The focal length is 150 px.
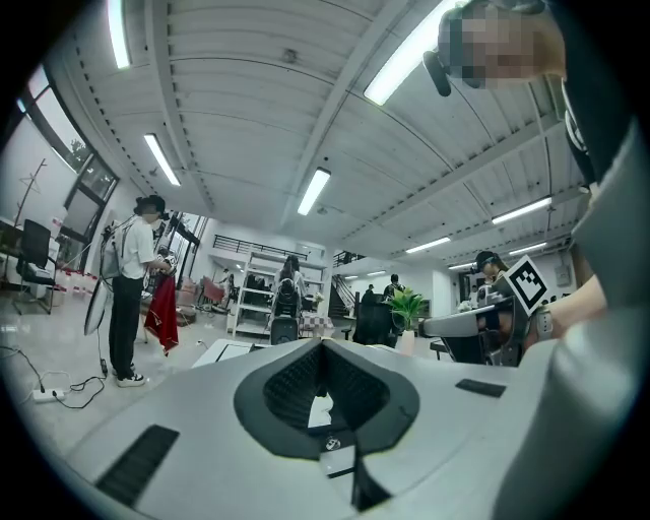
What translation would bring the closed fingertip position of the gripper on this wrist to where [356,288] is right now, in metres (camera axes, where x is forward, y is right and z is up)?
(5.140, 1.079, -0.989)

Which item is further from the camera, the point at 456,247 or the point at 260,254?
the point at 456,247

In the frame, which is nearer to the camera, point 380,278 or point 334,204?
point 334,204

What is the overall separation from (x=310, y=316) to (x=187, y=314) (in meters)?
2.964

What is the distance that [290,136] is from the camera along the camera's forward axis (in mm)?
1655

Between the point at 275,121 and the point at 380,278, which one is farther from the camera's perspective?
the point at 380,278

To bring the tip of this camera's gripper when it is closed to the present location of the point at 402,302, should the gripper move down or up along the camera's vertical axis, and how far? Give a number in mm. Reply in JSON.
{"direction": "down", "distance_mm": 121}

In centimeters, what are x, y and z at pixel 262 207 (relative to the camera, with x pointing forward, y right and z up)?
(336.3, -149.2, 121.8)

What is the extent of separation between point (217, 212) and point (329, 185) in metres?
3.091

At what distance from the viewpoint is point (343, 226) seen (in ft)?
12.979

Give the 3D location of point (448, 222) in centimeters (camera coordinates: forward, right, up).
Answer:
(298.3, 286.3, 85.2)

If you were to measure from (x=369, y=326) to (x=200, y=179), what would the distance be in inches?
160.33

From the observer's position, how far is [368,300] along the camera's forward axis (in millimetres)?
2224

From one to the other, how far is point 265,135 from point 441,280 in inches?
259.22

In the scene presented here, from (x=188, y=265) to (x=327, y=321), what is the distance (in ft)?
19.232

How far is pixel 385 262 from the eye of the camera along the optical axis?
5080 mm

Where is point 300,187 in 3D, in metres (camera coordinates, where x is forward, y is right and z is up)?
(2.542, -0.455, 1.272)

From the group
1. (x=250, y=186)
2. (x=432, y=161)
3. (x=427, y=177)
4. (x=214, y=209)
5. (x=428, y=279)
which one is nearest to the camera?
(x=432, y=161)

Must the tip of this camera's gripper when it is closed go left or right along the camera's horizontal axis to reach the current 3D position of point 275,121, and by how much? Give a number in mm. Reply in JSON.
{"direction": "left", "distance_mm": 617}

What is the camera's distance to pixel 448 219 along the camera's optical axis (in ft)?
9.486

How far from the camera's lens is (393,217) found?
2.932m

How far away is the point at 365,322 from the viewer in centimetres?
209.3

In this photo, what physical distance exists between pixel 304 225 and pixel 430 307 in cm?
500.3

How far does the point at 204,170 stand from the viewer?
216.8 centimetres

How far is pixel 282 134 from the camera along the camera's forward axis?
64.01 inches

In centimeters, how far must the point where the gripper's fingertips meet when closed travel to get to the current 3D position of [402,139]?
229.1

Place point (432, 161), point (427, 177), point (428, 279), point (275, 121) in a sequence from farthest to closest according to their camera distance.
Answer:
1. point (428, 279)
2. point (427, 177)
3. point (432, 161)
4. point (275, 121)
